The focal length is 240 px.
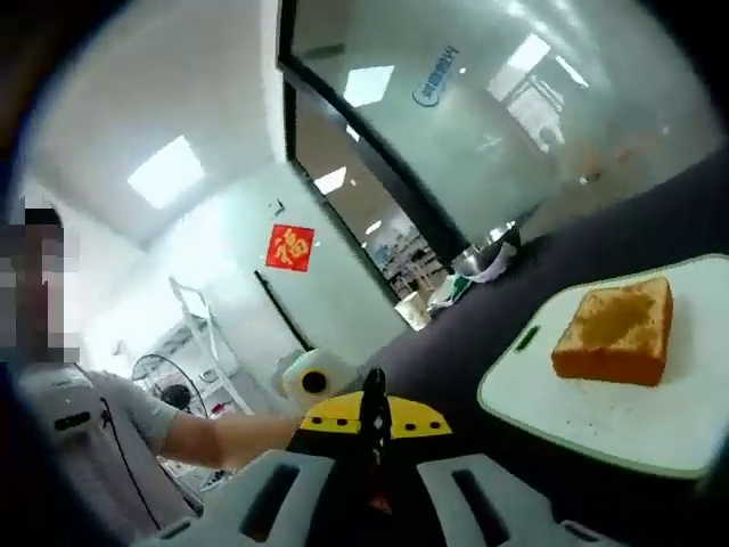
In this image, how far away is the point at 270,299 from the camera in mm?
1630

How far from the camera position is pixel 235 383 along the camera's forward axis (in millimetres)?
1410

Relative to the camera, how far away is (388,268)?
1.722 meters

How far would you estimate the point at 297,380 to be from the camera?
0.204 m

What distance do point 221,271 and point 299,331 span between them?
0.776 m

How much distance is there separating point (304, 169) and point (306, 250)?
28.28 inches

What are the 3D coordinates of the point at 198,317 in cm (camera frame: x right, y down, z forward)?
(-126.5, 26.4, 134.7)

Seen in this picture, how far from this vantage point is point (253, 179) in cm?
170.9

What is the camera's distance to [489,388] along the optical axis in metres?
0.221

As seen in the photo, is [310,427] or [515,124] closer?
[310,427]

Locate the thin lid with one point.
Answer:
(374, 426)

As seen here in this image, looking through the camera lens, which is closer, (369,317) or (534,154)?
(534,154)

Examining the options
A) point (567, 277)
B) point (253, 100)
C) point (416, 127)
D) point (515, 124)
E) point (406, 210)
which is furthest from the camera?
point (253, 100)

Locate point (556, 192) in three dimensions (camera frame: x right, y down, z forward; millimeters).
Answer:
(456, -225, 462)

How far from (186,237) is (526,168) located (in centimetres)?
226.3

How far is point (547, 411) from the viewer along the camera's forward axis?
136 millimetres

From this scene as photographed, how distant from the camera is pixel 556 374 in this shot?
0.534 ft

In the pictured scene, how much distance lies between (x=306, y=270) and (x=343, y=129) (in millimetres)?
1070

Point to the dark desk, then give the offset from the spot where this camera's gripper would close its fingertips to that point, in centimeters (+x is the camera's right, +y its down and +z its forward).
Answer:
(478, 341), offset (14.5, 3.9, 21.4)
